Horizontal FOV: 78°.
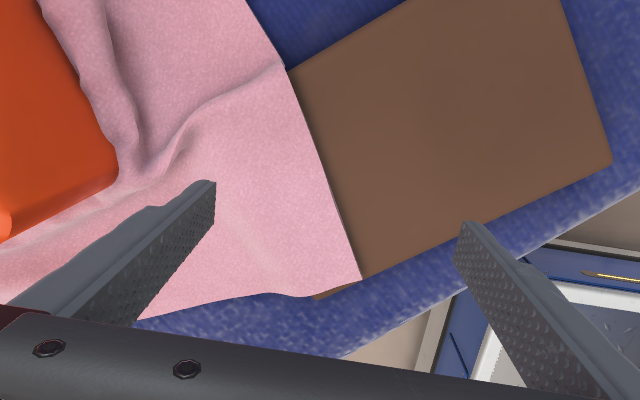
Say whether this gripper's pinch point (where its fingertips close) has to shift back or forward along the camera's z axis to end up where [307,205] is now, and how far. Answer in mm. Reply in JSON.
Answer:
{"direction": "forward", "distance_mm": 49}

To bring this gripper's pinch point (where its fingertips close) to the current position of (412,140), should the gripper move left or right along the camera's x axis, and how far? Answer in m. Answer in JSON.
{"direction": "right", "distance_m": 0.049}

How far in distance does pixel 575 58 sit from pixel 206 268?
285 mm

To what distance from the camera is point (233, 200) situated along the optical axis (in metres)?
0.262

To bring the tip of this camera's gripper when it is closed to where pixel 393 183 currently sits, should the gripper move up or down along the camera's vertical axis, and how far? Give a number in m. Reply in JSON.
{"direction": "up", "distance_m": 0.022}

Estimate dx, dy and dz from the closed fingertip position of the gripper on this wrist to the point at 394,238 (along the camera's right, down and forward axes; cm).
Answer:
(4.2, 1.5, 6.0)

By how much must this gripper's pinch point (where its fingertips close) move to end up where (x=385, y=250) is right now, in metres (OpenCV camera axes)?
(0.036, 0.023, 0.063)

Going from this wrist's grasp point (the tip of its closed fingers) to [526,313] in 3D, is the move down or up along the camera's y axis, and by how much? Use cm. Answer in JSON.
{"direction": "down", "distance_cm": 2.7}

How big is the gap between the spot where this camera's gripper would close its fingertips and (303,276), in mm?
80

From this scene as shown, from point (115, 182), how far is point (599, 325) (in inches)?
22.02

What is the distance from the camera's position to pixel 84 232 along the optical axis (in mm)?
300

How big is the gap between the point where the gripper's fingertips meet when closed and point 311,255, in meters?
0.068

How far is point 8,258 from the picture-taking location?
29.5 cm

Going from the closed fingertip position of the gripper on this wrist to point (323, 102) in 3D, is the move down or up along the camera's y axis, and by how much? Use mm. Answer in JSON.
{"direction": "up", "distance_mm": 71}

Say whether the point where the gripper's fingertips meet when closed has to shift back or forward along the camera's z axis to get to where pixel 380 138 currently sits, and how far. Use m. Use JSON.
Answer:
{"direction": "forward", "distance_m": 0.038}

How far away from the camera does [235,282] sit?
0.306m

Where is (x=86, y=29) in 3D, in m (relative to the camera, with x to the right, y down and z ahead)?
(-0.129, -0.094, 0.216)

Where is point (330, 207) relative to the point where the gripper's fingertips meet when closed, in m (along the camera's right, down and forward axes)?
(-0.002, -0.007, 0.048)

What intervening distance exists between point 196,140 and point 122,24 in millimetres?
89

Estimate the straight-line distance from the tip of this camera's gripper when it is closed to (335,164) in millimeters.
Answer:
57
